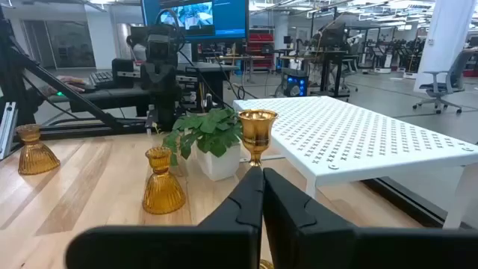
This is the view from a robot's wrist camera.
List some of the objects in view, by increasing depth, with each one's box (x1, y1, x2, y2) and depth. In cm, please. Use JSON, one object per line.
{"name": "white perforated metal table", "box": [234, 96, 478, 228], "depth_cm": 29.4}
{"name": "amber glass candle holder", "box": [143, 147, 185, 214], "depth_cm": 38.2}
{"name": "green potted plant", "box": [163, 108, 242, 180], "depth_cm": 40.4}
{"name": "amber glass candle holder", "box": [16, 124, 60, 175], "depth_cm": 49.2}
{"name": "computer monitor", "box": [141, 0, 249, 41], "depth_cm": 104.0}
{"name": "keyboard", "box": [90, 72, 115, 90], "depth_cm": 104.5}
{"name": "gray office chair", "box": [413, 48, 478, 114], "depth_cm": 389.9}
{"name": "computer monitor", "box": [318, 22, 345, 47], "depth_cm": 415.3}

